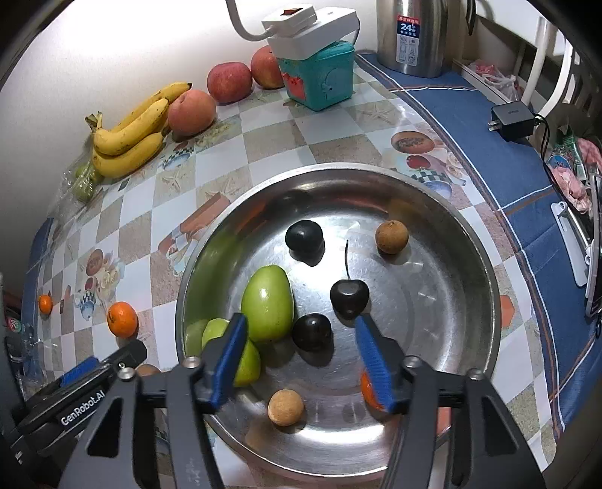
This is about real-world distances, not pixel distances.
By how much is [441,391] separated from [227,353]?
8.2cm

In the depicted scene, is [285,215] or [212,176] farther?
[212,176]

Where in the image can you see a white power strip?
(312, 26)

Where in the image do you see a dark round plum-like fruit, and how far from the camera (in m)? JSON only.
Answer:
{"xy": [312, 332], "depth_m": 0.143}

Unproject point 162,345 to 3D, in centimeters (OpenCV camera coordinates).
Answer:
(-13.0, 8.2, 18.0)

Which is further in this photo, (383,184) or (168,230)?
(168,230)

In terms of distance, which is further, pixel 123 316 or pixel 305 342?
pixel 123 316

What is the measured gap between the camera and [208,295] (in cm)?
17.1

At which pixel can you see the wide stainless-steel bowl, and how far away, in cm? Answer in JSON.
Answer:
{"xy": [462, 240], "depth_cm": 13.9}

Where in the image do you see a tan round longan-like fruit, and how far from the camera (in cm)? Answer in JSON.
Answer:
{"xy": [391, 236], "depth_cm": 15.7}

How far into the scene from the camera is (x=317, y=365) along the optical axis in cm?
15.5

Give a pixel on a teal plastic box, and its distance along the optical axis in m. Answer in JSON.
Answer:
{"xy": [323, 81], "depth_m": 0.208}

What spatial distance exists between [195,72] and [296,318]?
1.431 feet

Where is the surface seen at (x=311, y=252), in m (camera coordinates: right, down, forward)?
(0.009, -0.005, 0.174)

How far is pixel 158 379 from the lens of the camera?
0.07m

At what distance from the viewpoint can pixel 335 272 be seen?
6.98 inches

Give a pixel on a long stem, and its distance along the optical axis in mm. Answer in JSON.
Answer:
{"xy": [346, 260], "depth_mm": 179}

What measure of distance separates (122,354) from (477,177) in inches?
14.12

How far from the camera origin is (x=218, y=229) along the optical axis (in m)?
0.17

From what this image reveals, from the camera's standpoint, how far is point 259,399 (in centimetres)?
15.0

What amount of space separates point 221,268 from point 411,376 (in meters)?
0.16

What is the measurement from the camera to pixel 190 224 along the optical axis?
219mm

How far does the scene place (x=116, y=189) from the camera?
0.28m
